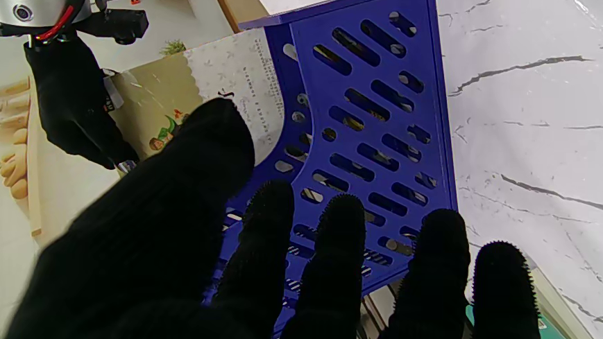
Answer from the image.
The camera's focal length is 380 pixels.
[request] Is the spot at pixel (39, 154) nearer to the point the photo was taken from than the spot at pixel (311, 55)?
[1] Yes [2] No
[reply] 2
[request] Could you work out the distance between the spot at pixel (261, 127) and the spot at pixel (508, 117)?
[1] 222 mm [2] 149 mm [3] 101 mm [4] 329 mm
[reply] 1
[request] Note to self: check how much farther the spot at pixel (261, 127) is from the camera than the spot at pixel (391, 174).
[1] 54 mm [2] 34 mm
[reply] 1
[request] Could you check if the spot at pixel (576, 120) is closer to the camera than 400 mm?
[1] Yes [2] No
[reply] 1
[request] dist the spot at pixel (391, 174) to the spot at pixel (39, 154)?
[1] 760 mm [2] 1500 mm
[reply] 1
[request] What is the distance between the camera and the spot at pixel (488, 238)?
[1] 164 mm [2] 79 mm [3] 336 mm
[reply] 3
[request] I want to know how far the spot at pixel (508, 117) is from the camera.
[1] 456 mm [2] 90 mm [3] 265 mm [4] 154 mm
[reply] 3
